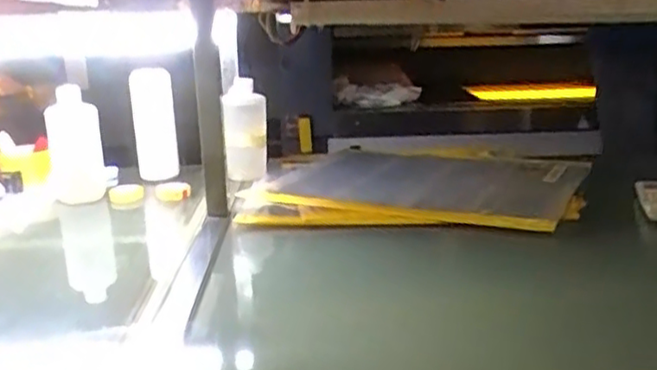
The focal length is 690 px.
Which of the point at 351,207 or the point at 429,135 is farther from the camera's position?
the point at 429,135

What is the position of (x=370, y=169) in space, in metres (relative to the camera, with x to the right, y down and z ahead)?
(0.067, -0.024, 1.100)

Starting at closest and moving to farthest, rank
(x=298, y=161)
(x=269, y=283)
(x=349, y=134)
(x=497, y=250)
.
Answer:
1. (x=497, y=250)
2. (x=298, y=161)
3. (x=269, y=283)
4. (x=349, y=134)

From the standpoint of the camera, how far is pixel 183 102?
3.314 feet

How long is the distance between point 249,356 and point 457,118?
116.0 cm

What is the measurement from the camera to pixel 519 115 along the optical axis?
2.128 meters

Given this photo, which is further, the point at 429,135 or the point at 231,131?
the point at 429,135

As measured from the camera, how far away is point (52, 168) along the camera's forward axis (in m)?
1.053

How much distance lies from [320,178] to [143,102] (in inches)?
12.34

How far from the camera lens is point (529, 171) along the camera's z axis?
1125 millimetres

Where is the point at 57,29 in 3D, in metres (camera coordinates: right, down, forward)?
(-0.486, -0.278, 1.235)

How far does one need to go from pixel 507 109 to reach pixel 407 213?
4.649 ft

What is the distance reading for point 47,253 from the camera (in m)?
1.063

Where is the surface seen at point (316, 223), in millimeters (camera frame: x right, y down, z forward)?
(-15, 51, 911)

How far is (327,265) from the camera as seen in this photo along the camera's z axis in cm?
107.6

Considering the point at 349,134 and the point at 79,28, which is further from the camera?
the point at 349,134

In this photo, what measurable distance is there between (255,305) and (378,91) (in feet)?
2.990

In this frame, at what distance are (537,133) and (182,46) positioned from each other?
154.6cm

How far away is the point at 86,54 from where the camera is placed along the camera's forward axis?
120.1cm

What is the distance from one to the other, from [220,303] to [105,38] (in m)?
0.471

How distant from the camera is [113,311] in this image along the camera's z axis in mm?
1107

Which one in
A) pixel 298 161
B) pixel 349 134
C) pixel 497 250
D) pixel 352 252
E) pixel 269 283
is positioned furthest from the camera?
pixel 349 134

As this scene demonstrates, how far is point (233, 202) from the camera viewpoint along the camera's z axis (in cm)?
101.8
